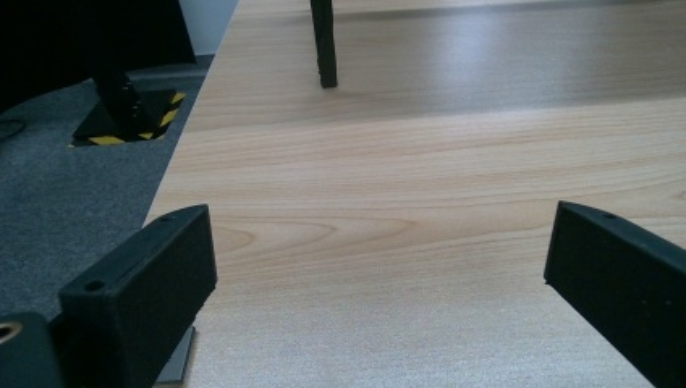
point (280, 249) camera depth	120 mm
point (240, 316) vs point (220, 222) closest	point (240, 316)
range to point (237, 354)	96 mm
